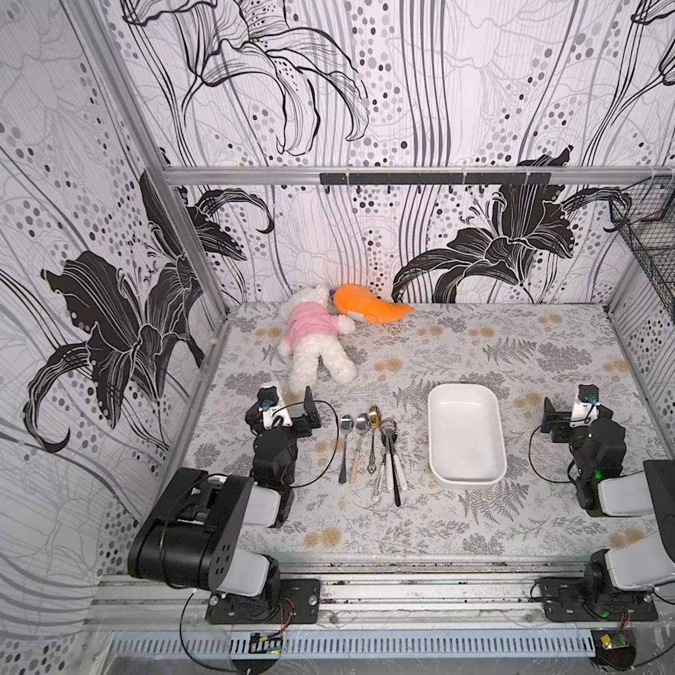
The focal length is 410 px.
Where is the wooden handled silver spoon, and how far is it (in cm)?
(363, 422), 97.4 cm
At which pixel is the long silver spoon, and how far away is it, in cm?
(347, 422), 97.8 cm
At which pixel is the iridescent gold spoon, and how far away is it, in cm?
(374, 416), 98.9 cm
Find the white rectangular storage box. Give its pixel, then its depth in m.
(466, 444), 0.944 m
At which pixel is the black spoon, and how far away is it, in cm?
(392, 478), 90.0 cm
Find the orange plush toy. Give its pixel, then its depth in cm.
(355, 300), 116.9 cm
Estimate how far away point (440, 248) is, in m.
1.123
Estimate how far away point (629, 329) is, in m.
1.209
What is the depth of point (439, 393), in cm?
97.9
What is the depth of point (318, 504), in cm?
87.1
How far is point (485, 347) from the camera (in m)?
1.139
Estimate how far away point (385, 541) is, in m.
0.825
